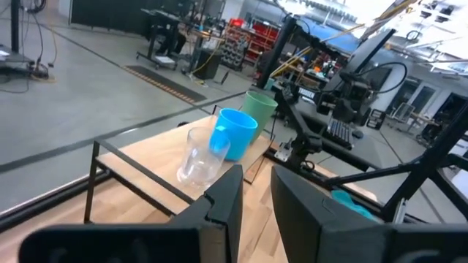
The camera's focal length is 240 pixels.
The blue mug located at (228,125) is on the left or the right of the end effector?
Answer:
left
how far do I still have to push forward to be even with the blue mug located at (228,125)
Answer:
35.7 centimetres
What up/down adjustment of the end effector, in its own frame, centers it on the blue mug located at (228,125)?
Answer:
9.1 centimetres down
